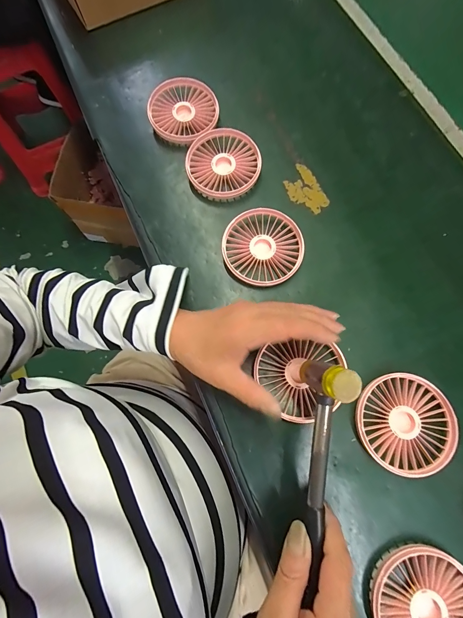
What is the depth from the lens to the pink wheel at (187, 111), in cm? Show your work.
Edges: (147, 111), (219, 111)
True span across the line of sight ≈ 9.4 cm
Span in pixels = 219 - 147 = 72 px
Focal length ≈ 280 px
Depth = focal length × true span / span in pixels = 280 × 9.4 / 72 = 36.6 cm
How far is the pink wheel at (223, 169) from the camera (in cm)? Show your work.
Edges: (185, 164), (261, 164)
True span across the line of sight ≈ 9.4 cm
Span in pixels = 261 - 185 = 76 px
Depth = focal length × true span / span in pixels = 280 × 9.4 / 76 = 34.6 cm
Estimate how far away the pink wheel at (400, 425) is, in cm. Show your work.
Edges: (406, 372), (406, 477)
True span across the line of sight ≈ 9.9 cm
Span in pixels = 477 - 372 = 105 px
Depth = focal length × true span / span in pixels = 280 × 9.9 / 105 = 26.4 cm
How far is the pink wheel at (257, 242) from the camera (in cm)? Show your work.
Edges: (221, 247), (304, 247)
True span across the line of sight ≈ 9.4 cm
Span in pixels = 304 - 221 = 83 px
Depth = focal length × true span / span in pixels = 280 × 9.4 / 83 = 31.7 cm
